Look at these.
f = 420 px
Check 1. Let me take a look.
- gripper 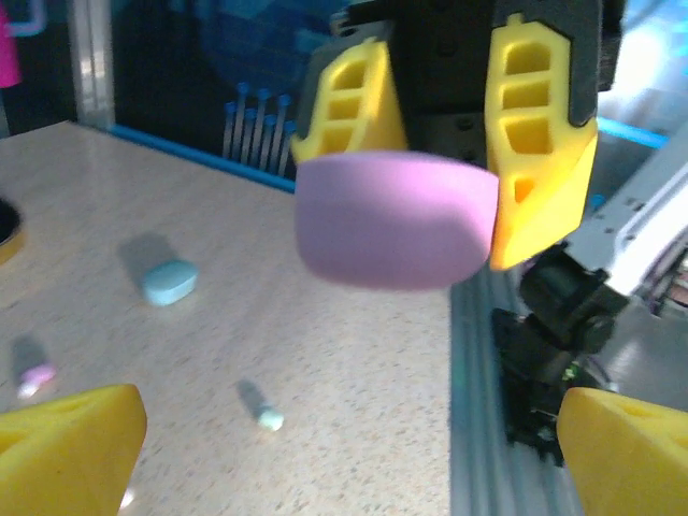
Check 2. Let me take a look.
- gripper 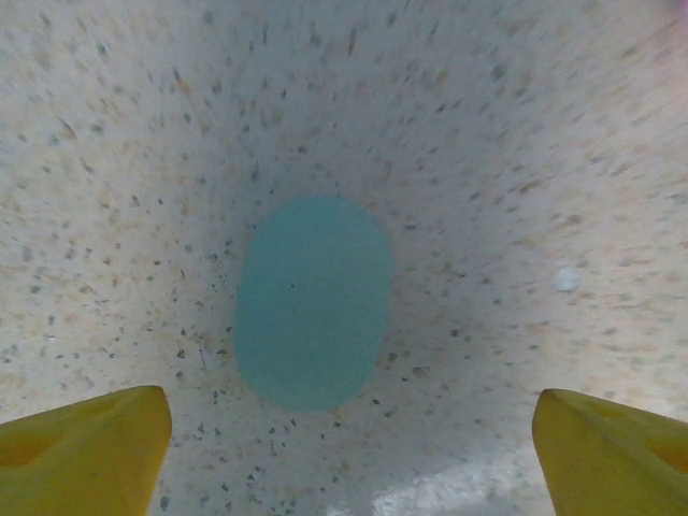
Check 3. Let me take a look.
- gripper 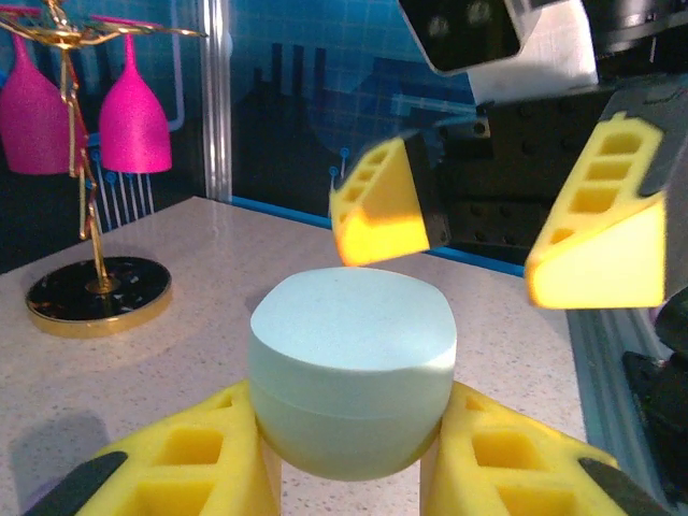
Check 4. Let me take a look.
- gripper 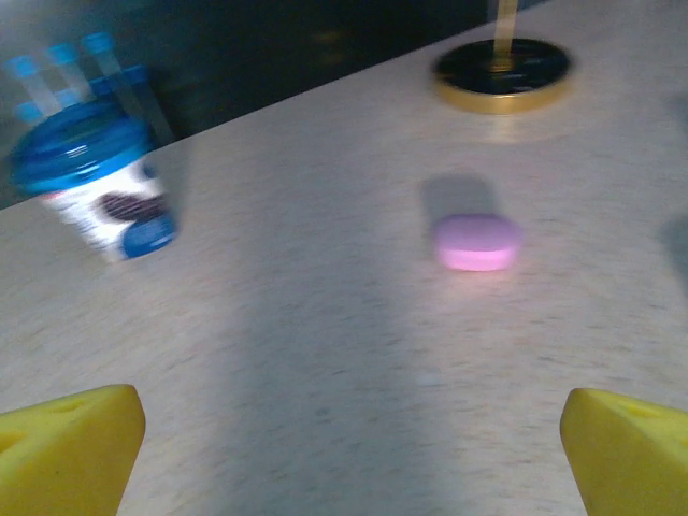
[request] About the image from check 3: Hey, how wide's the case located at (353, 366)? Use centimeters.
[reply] Close to 3.5 cm.
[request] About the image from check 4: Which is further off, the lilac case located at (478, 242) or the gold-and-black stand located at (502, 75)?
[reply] It's the gold-and-black stand.
